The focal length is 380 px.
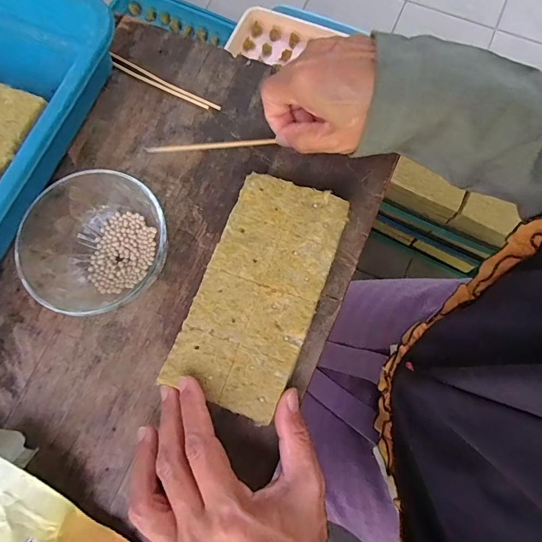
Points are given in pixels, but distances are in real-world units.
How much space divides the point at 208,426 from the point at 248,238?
0.116 meters

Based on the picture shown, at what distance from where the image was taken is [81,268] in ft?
0.881

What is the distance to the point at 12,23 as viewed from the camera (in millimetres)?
321

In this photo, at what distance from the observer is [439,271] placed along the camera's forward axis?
37.31 inches

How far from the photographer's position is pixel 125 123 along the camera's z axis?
30.2 cm

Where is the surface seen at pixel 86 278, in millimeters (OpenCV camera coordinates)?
(-126, 4, 267)

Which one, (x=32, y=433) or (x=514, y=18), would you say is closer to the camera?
(x=32, y=433)

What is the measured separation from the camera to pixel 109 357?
0.270m

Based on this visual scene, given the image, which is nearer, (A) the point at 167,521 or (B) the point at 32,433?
(A) the point at 167,521

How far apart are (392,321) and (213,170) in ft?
0.998

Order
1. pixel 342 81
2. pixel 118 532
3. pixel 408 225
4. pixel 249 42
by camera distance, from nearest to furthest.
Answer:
pixel 342 81 < pixel 118 532 < pixel 408 225 < pixel 249 42

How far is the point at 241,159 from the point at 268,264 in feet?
0.303

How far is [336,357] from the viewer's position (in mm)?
501

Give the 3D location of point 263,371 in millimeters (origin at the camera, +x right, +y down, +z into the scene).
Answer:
(-4, 61, 238)

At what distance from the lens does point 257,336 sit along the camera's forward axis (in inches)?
9.49

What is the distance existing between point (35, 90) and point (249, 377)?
291 millimetres

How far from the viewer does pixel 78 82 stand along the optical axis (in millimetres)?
253

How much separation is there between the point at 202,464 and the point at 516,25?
1466 mm

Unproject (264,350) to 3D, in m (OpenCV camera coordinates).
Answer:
(-0.004, 0.049, 0.240)

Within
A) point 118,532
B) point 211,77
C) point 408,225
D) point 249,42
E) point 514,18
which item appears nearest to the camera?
point 118,532

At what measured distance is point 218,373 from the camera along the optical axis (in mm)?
240

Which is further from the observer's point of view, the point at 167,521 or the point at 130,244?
the point at 130,244

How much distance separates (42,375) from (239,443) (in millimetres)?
142
